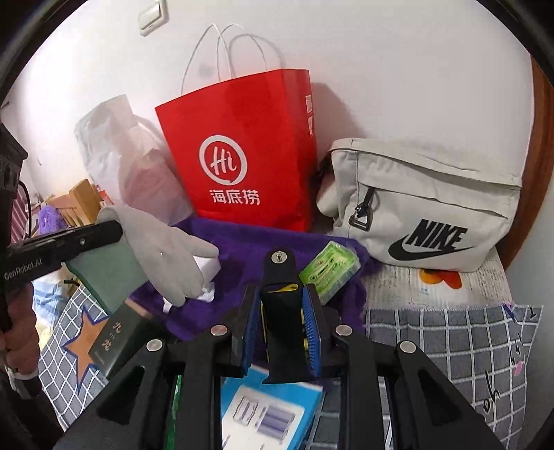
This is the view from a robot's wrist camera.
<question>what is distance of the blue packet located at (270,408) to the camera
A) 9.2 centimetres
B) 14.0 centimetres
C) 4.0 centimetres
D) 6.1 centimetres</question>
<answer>B</answer>
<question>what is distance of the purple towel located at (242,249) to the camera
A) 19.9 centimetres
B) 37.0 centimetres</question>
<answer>B</answer>
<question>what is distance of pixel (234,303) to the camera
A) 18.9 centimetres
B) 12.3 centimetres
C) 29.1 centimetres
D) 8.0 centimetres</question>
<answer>C</answer>
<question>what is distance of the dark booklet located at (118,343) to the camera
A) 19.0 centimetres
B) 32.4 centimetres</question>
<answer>A</answer>
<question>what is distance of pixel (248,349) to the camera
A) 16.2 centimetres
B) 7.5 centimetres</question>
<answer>B</answer>
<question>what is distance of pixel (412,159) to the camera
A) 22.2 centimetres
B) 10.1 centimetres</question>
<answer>A</answer>
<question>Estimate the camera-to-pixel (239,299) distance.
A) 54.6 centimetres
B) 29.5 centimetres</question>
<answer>B</answer>
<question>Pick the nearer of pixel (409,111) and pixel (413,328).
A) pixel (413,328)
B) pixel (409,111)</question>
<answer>A</answer>
